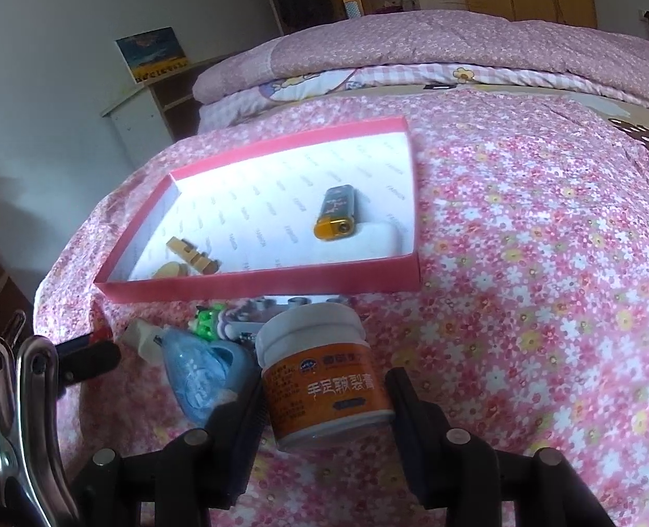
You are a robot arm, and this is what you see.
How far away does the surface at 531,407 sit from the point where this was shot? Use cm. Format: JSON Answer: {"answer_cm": 11.7}
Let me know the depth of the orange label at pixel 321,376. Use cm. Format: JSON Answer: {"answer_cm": 9.0}
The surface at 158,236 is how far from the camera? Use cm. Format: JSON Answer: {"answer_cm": 31.7}
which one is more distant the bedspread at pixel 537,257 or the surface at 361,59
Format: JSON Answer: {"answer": "surface at 361,59"}
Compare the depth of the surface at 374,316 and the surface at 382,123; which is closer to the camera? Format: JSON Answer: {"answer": "surface at 374,316"}
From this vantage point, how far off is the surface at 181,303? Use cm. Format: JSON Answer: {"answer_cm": 23.7}
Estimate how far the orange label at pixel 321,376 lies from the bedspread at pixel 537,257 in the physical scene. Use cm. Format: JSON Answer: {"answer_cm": 16.4}
